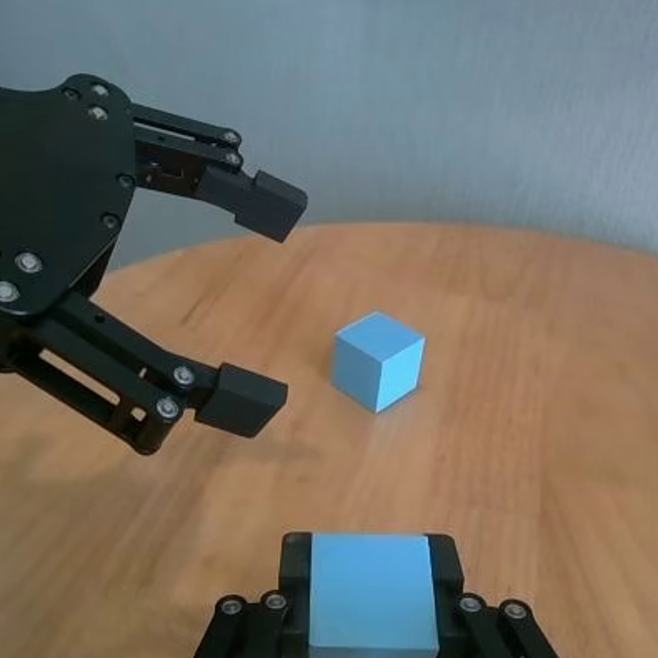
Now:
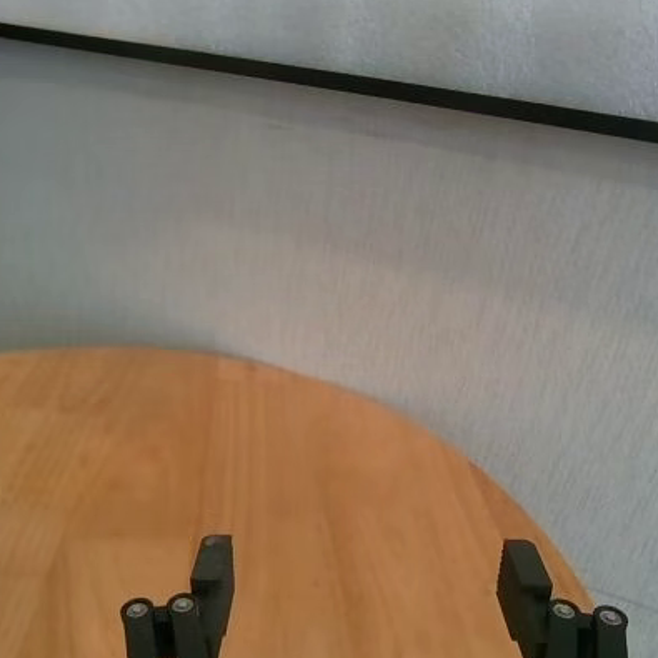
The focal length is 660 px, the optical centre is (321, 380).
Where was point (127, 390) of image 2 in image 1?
[559, 285]
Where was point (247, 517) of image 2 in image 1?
out of view
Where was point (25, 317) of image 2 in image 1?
[392, 187]
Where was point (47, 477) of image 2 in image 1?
[497, 381]
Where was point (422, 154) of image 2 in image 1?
out of view
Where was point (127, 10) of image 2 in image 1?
out of view
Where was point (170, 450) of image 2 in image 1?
[643, 372]
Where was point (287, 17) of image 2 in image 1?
out of view
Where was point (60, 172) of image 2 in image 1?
[487, 2]
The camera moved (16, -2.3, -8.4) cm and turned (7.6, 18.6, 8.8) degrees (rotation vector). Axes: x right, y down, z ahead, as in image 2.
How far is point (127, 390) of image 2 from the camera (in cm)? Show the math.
In image 1: (559, 285)
Lens distortion: small
With the camera's turn undone = (559, 285) rotated by (-7.6, -18.6, -8.8) degrees = (325, 359)
Parallax in x = 325 - 127 = 198 px
Pixels from centre = 325 - 321 = 4 px
Depth = (focal length * move right - pixels from centre * move ahead) / parallax = (660 * 16 - 4 * (-8.4)) / 198 = (10560 - (-33.6)) / 198 = 10593.6 / 198 = 53.5 cm
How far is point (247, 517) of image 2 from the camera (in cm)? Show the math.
In image 1: out of view, so can't triangulate
Estimated depth ~ 41.5 cm
